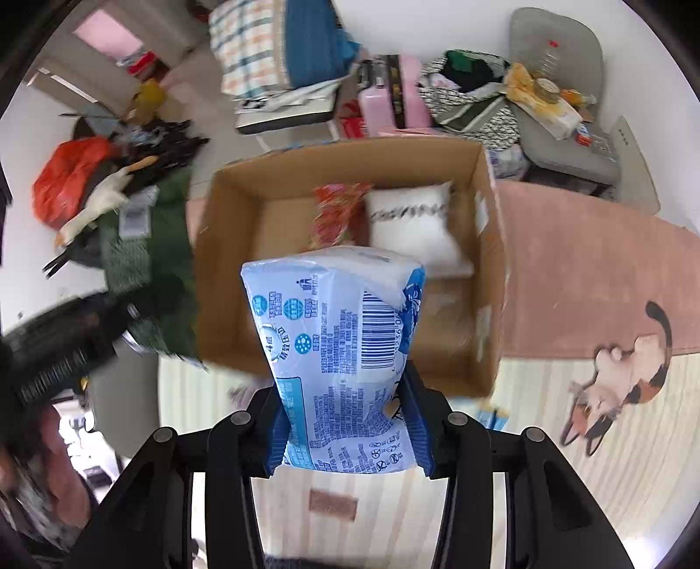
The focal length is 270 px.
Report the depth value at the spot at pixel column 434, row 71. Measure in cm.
65.9 centimetres.
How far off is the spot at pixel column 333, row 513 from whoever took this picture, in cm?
Somewhere near 33.1 centimetres.
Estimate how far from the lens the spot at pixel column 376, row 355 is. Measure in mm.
I'd say 93 millimetres.
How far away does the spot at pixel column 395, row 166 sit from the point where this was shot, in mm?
About 305 millimetres from the camera.
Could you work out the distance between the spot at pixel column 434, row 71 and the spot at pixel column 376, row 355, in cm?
It comes to 102.0 centimetres.
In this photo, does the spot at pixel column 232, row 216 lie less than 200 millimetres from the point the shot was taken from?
no
